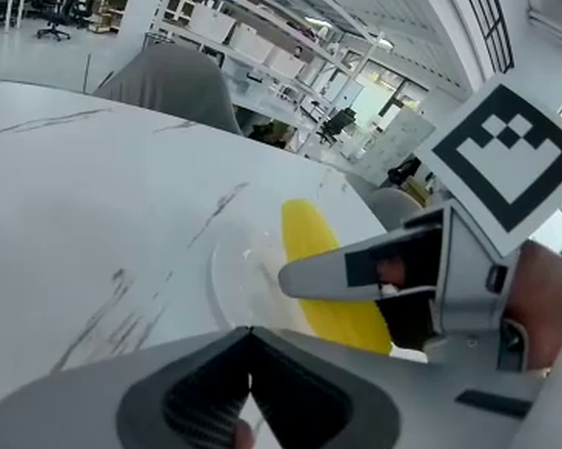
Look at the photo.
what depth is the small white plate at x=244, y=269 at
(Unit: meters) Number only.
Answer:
0.198
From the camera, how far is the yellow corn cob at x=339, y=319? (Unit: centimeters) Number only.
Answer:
15.4
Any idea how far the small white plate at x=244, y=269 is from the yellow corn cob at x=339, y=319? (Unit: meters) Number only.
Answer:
0.088
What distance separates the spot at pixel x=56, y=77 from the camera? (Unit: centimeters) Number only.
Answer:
158.2
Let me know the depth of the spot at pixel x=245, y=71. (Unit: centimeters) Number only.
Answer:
195.6
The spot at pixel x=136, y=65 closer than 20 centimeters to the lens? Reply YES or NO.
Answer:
NO
